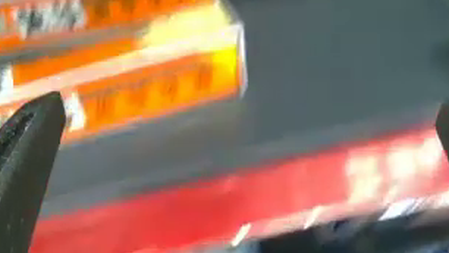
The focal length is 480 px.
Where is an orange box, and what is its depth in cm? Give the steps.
Location: (132, 78)
Edge pixels: (64, 53), (86, 135)
Size in pixels = √((86 − 64)² + (135 − 53)²) = 85 px
Actual size ≈ 5.3 cm
Distance from the camera = focal length × actual size ÷ size in pixels = 480 × 5.3 ÷ 85 = 29.9 cm
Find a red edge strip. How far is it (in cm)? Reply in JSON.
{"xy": [273, 199], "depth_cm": 28.6}
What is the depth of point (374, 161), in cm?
28.1
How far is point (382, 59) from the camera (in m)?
0.31
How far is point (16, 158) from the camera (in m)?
0.10
